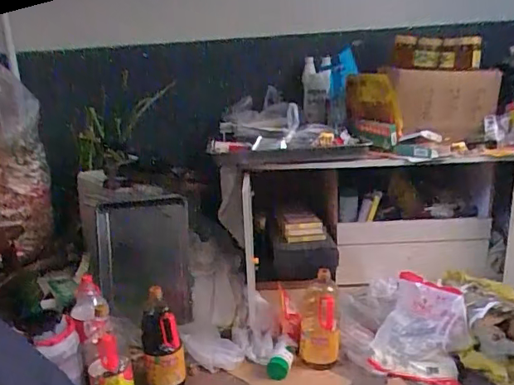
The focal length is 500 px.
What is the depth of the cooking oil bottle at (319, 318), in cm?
140.4
